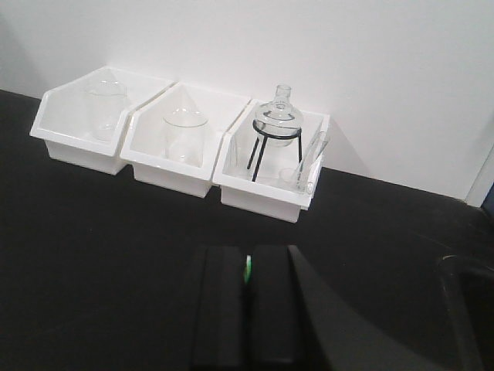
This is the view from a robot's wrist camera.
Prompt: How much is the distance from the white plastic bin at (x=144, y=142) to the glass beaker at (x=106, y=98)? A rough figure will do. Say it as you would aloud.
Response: sixteen centimetres

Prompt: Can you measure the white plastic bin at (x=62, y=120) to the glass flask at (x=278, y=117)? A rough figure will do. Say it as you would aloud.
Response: thirty-nine centimetres

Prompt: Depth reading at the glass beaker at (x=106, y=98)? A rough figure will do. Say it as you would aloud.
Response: seventy-three centimetres

